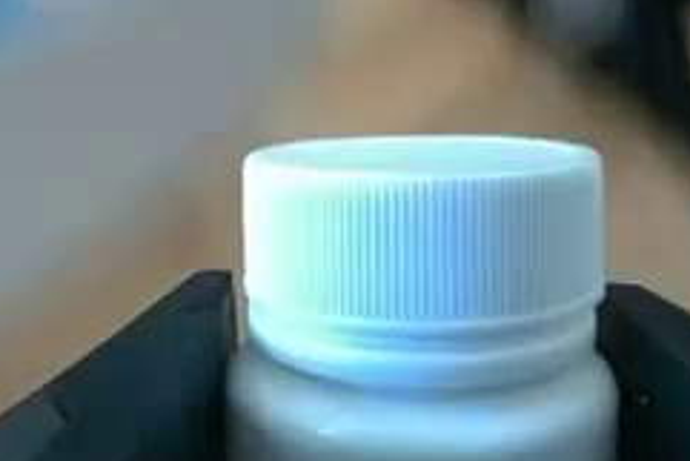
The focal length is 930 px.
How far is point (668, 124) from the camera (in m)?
0.636
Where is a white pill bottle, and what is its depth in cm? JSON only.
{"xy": [422, 390], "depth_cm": 8.1}
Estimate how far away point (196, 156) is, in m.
0.495
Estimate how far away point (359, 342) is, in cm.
8.2
